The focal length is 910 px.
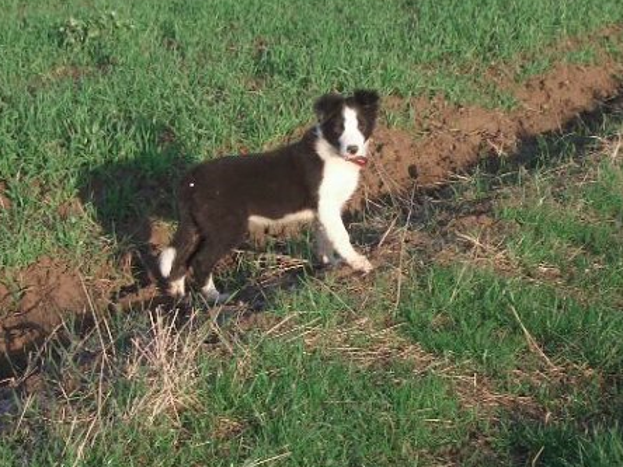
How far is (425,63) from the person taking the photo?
28.7 feet

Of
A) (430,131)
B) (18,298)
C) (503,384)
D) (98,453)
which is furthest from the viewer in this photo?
(430,131)

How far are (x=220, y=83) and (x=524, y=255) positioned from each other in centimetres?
361

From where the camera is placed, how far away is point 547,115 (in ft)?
29.0

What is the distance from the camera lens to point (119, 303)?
5.57 metres

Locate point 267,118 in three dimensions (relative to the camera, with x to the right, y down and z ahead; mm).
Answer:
(-347, -904, 7087)

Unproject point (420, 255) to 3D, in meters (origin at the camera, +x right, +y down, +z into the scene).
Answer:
(0.62, 0.13, 5.20)

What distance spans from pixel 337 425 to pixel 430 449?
39 cm

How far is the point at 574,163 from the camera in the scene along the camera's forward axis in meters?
6.65

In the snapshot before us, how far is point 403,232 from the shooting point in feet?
18.1

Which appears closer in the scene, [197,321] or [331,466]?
[331,466]

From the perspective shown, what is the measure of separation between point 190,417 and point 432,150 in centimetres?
467

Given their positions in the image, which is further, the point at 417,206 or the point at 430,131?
the point at 430,131

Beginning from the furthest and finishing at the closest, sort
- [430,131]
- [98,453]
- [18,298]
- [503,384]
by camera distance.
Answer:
[430,131] → [18,298] → [503,384] → [98,453]

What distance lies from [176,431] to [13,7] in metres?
9.63

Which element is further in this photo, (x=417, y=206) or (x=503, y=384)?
(x=417, y=206)

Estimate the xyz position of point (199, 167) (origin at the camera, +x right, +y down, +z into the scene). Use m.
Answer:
(-0.66, -0.39, 5.36)

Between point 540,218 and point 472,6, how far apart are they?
5.31 m

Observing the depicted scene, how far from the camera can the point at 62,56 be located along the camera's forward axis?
8.77 meters

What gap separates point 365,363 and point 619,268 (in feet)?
5.56

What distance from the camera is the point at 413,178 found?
7.48 meters

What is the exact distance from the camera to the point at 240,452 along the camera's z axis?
11.6ft

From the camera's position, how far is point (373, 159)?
24.3 ft
